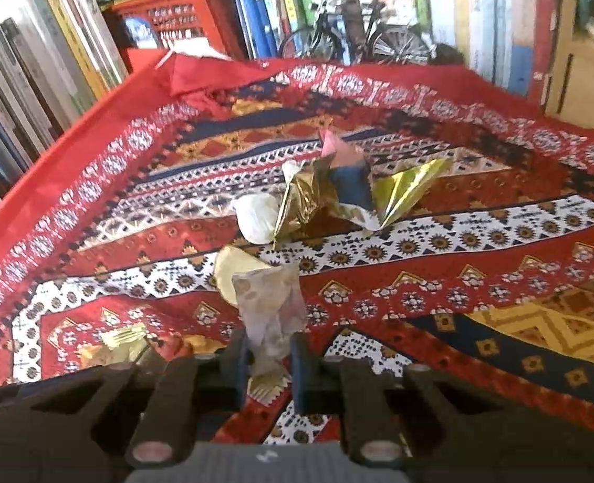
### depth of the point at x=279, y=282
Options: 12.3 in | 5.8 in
5.8 in

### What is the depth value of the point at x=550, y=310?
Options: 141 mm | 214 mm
214 mm

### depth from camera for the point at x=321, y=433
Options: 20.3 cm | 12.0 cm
20.3 cm

